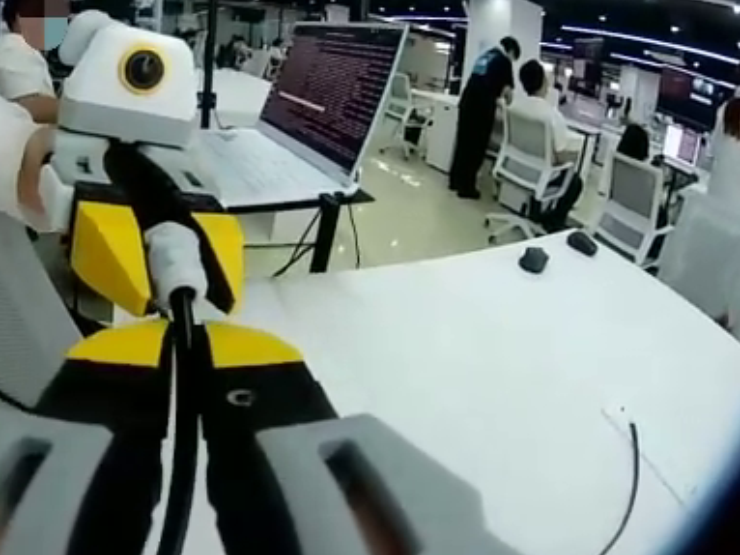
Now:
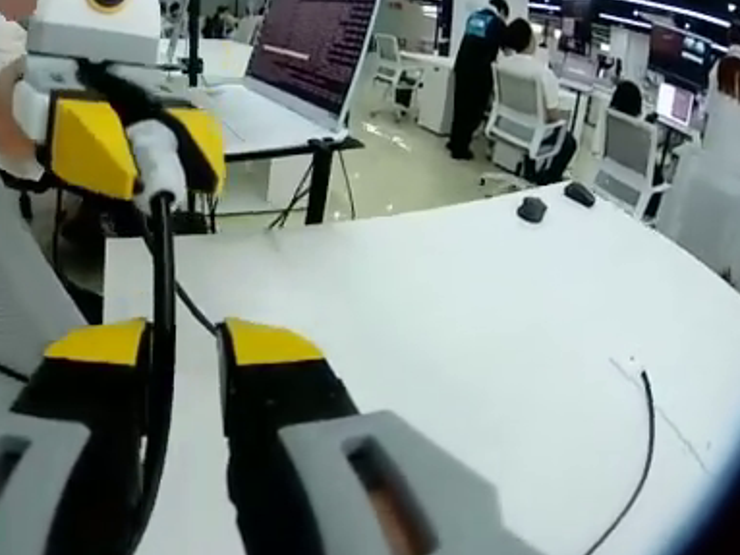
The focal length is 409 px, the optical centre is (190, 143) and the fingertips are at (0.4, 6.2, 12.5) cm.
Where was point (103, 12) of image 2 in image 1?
[136, 93]
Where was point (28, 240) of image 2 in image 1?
[40, 274]
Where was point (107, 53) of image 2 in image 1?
[138, 133]
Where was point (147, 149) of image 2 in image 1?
[166, 250]
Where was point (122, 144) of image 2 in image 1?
[139, 260]
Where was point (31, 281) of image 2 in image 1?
[44, 317]
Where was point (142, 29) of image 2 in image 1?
[174, 112]
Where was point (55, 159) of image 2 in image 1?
[74, 259]
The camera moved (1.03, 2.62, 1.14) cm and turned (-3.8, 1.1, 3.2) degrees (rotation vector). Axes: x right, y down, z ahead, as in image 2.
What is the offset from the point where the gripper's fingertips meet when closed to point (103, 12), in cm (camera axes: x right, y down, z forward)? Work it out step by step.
Same point in image 1: (136, 93)
Lens distortion: too large to triangulate
Estimated depth ≈ 22.0 cm
Right of the camera ≈ -4.9 cm
Down from the camera ≈ -7.4 cm
Offset = (right, down, depth) - fingertips = (-4.9, -7.4, 22.0) - (0.4, 6.2, 12.5) = (-5.3, -13.6, 9.5) cm
Is that point where the fingertips would close? no
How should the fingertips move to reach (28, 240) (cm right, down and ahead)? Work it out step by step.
Same point in image 1: (40, 274)
Lens distortion: too large to triangulate
Estimated depth ≈ 33.1 cm
Right of the camera ≈ -14.2 cm
Down from the camera ≈ 8.5 cm
Offset = (right, down, depth) - fingertips = (-14.2, 8.5, 33.1) - (0.4, 6.2, 12.5) = (-14.6, 2.3, 20.6) cm
Is that point where the fingertips would close? no
